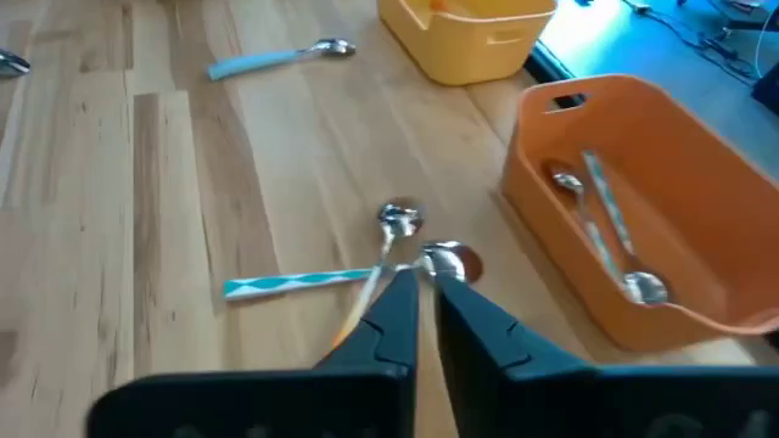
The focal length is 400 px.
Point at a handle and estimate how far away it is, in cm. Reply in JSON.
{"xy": [263, 286], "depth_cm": 25.2}
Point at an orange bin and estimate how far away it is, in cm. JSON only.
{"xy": [696, 196], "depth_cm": 30.9}
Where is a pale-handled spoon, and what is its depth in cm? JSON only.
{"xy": [645, 284], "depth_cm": 28.6}
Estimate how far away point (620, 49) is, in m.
2.36
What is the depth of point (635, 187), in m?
0.35
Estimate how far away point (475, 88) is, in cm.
42.6
